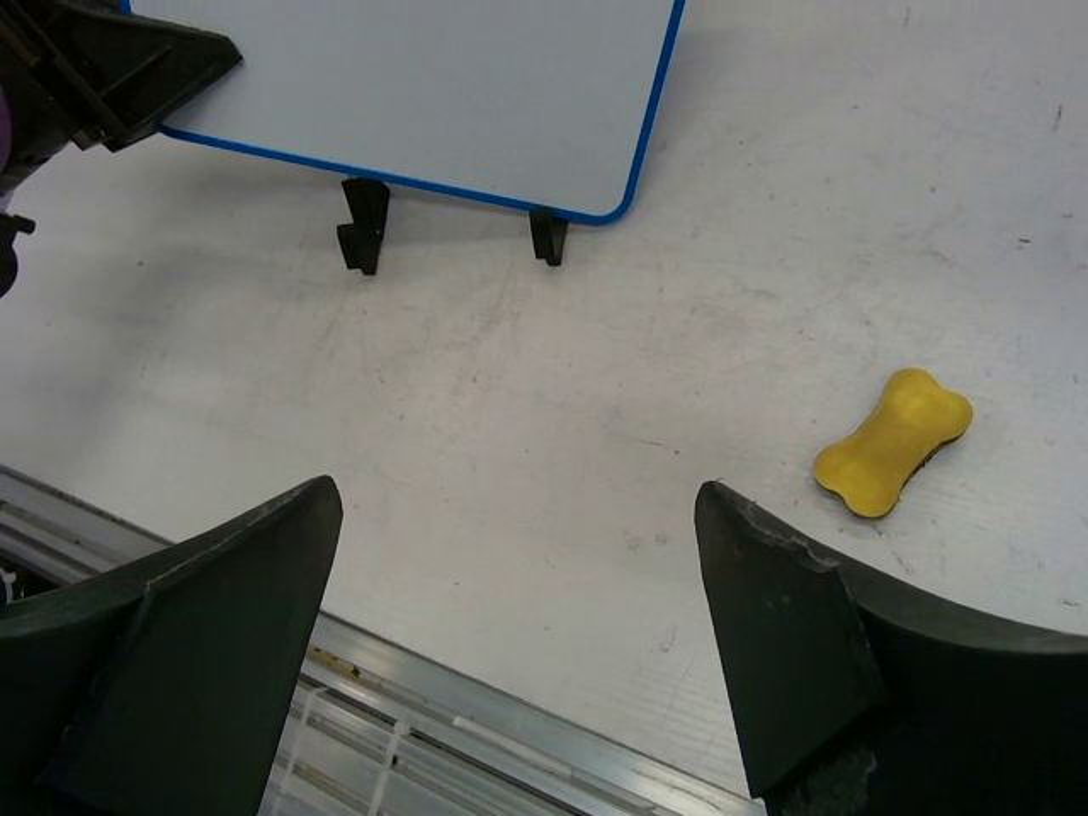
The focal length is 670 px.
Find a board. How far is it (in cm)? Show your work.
Pixel: (504, 102)
Opposite edges: (177, 112), (655, 112)
Size in pixels = 655 - 177 = 478 px
Real size ≈ 28.1 cm
Distance from the camera = focal length · real size / size in pixels = 670 · 28.1 / 478 = 39.4 cm
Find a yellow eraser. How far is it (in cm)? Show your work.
Pixel: (915, 417)
Opposite edges: (842, 496), (943, 388)
Size in pixels = √((943 - 842)² + (496 - 388)²) = 148 px
Real size ≈ 6.9 cm
Distance from the camera = focal length · real size / size in pixels = 670 · 6.9 / 148 = 31.2 cm
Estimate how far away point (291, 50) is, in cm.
38.0
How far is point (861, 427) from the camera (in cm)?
32.4
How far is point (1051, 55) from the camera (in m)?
0.35
